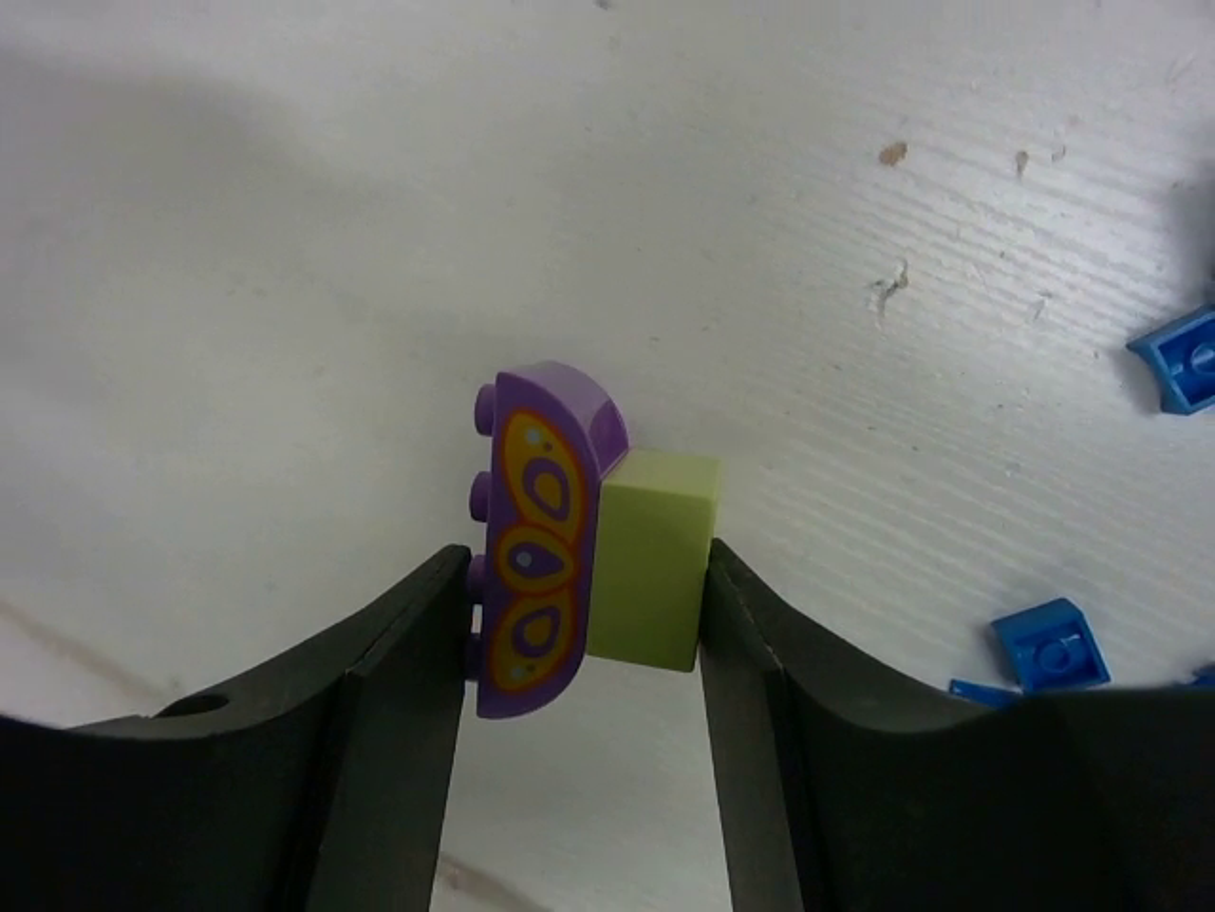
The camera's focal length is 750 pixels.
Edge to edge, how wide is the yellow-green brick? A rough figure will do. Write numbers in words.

two centimetres

